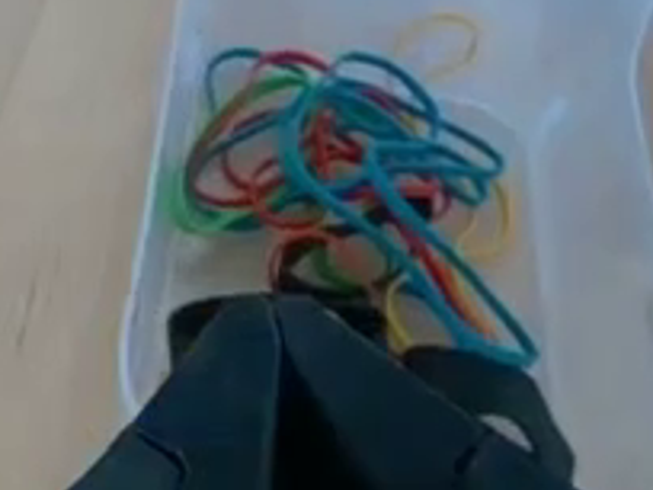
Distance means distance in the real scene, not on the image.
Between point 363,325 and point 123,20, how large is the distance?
0.152 meters

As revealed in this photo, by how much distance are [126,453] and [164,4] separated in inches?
12.78

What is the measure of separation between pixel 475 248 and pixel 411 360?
0.232 ft

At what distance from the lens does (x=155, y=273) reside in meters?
0.311

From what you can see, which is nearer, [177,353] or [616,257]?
[177,353]

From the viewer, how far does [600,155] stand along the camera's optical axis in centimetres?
38.3

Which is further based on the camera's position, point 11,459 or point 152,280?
point 152,280

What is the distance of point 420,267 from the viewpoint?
0.309 m

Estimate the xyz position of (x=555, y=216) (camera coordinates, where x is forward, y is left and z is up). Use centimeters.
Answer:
(36.3, -7.4, 1.0)

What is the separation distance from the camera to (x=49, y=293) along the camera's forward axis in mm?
299

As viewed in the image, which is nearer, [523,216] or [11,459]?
[11,459]

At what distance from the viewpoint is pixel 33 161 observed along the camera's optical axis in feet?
1.060

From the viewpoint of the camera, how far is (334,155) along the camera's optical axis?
331 millimetres

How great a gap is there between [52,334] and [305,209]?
0.085m

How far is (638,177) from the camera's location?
1.252ft

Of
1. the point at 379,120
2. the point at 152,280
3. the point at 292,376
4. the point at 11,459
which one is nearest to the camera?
the point at 292,376

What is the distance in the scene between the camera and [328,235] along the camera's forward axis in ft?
1.019

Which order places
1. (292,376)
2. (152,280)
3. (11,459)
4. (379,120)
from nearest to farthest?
(292,376)
(11,459)
(152,280)
(379,120)

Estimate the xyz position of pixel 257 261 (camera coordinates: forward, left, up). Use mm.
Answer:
(322, 22, -5)

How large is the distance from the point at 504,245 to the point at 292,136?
80 mm

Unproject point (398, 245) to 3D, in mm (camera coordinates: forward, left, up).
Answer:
(311, -19, 0)

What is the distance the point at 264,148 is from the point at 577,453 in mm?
130

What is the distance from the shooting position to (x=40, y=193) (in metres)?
0.317
